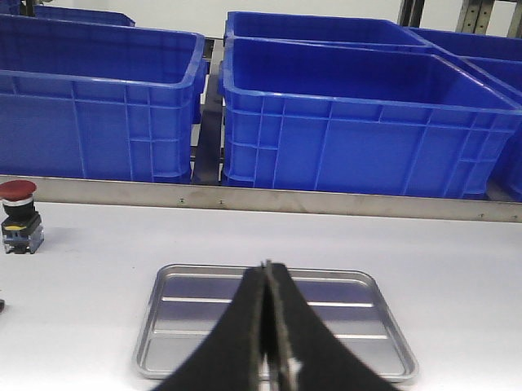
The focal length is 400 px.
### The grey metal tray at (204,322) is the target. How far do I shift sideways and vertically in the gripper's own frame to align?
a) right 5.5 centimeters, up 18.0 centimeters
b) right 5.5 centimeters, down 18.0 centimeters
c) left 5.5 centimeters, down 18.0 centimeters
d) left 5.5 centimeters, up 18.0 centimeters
c

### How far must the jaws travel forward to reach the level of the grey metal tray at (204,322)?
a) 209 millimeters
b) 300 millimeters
a

